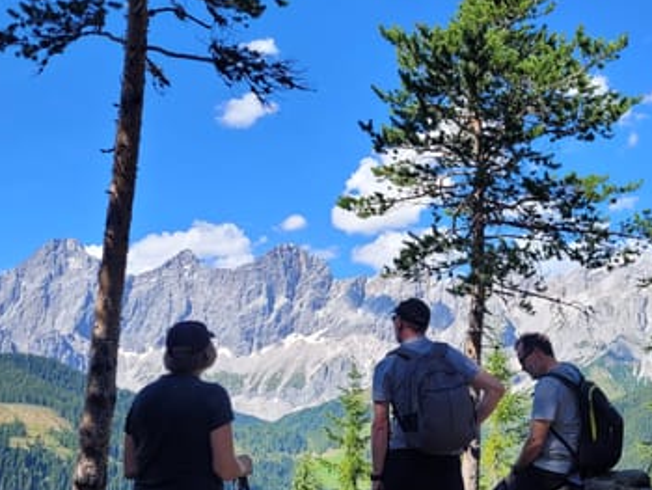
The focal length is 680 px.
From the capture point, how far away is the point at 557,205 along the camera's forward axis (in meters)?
15.9

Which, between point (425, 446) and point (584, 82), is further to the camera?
point (584, 82)

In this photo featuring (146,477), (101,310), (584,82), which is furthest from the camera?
(584,82)

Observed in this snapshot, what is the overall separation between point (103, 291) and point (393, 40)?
11.1 meters

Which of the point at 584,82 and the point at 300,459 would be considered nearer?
the point at 584,82

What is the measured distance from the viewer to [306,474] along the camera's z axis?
35.6m

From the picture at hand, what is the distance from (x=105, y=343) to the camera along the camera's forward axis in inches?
346

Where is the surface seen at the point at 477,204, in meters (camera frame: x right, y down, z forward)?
(3.65, -0.98, 16.16)

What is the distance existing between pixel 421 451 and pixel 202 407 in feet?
6.79

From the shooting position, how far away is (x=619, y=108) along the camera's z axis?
15.6m

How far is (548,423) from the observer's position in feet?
22.0

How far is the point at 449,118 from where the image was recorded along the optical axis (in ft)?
53.6

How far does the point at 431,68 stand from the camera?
16.2m

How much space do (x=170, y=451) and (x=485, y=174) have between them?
13128mm

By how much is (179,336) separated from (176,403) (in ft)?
1.44

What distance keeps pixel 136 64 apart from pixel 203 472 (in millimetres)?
7149

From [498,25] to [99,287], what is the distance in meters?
12.8

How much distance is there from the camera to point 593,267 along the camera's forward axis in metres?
16.3

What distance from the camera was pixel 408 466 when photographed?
5505mm

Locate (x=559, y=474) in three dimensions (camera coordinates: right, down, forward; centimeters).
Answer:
(247, 242, 695)

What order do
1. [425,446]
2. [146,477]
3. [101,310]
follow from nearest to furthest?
1. [146,477]
2. [425,446]
3. [101,310]

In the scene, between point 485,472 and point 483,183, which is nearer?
point 483,183

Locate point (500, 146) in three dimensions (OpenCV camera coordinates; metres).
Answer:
(4.14, -2.33, 15.95)
